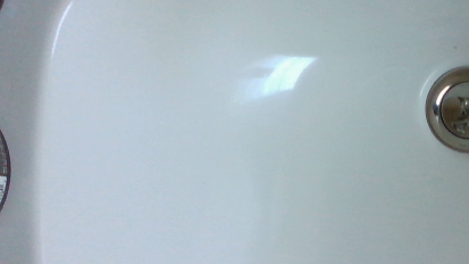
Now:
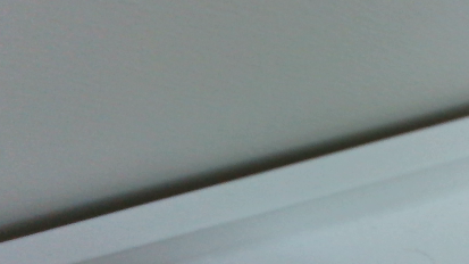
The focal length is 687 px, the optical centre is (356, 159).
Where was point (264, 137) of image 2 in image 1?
out of view
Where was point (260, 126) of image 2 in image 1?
out of view
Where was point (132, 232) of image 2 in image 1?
out of view
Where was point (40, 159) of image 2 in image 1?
out of view
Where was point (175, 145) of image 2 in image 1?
out of view
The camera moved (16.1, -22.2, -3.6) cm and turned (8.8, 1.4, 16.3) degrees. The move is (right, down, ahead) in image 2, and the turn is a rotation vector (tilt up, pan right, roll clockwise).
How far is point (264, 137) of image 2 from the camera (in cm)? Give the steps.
Match in image 1: out of view, so can't triangulate
Depth by eye ≈ 28.9 cm
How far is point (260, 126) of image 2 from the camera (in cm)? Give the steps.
Match in image 1: out of view, so can't triangulate
Depth by eye ≈ 27.5 cm
